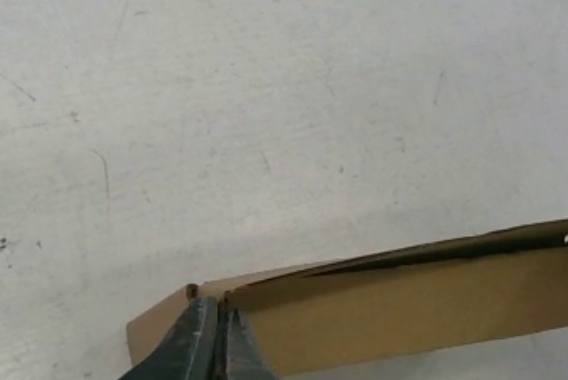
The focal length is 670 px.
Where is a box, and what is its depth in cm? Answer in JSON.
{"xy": [521, 279], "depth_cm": 19.2}
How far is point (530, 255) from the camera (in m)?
0.194
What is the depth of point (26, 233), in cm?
23.5
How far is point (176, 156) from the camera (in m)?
0.265
